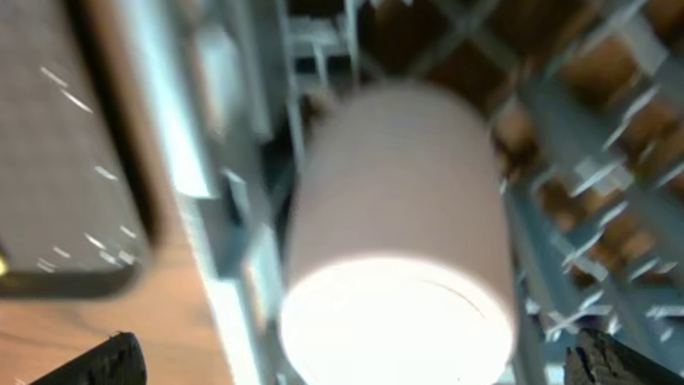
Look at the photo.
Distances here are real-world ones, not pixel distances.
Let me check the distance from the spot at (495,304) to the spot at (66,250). Roughly 26.4 centimeters in a straight line.
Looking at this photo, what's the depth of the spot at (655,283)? About 24.1 centimeters from the camera.
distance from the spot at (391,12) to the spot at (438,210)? approx 10.5 centimeters
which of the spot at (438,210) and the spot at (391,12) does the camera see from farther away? The spot at (391,12) is more distant.
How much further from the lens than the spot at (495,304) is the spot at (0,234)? The gap is 17.4 centimeters.
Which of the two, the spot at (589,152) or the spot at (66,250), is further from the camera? The more distant is the spot at (66,250).
